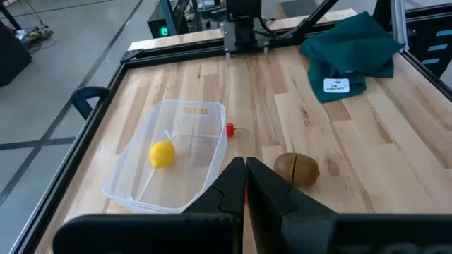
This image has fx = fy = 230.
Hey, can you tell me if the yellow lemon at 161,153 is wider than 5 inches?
no
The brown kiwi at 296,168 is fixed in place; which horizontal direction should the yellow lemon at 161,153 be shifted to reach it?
right
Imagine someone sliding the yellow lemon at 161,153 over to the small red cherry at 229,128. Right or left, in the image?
right
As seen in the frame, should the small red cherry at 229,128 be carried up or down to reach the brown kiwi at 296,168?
down
